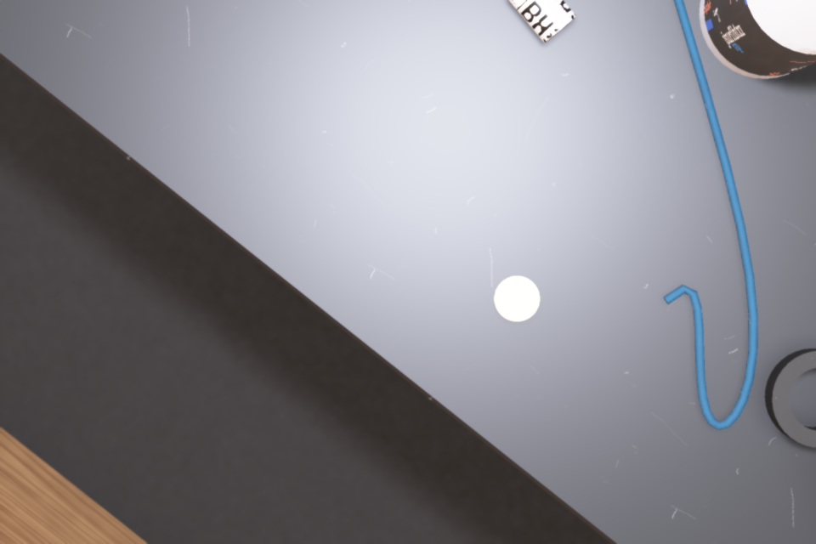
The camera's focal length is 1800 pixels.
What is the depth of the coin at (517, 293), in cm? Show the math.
Actual size ≈ 2.3 cm
Endpoints: (517, 276), (517, 320)
Size in pixels = 320 - 276 = 44 px
Distance = focal length * actual size / size in pixels = 1800 * 2.3 / 44 = 94.1 cm
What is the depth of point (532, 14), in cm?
90.6
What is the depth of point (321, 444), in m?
1.645
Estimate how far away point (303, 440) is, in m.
1.645
